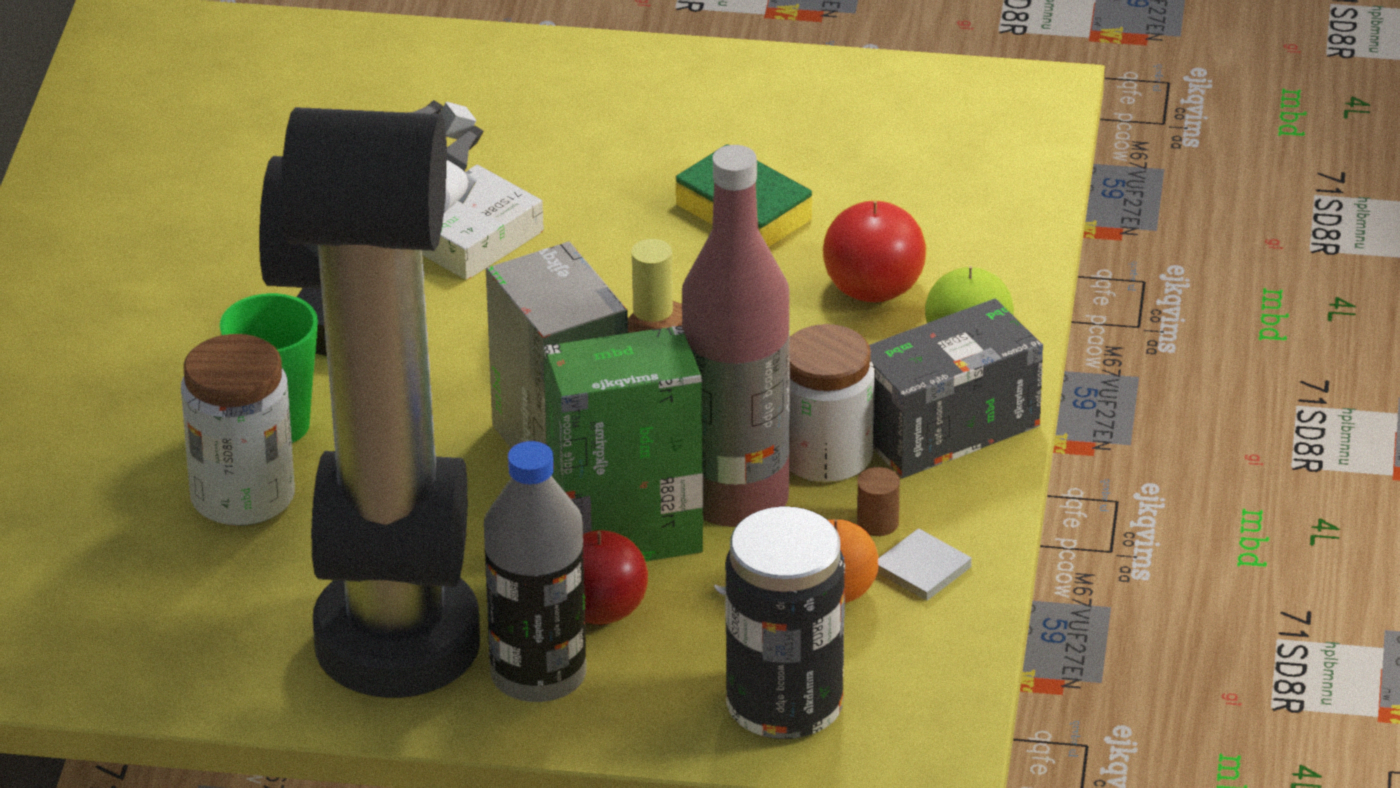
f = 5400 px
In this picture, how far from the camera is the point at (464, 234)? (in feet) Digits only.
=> 13.5
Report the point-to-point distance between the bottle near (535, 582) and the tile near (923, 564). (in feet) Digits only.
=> 1.0
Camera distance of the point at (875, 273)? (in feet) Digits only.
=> 13.3
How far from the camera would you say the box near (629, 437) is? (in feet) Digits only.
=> 12.4
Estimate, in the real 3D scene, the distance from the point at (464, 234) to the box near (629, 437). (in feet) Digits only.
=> 1.3
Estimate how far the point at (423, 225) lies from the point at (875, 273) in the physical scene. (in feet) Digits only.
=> 2.1
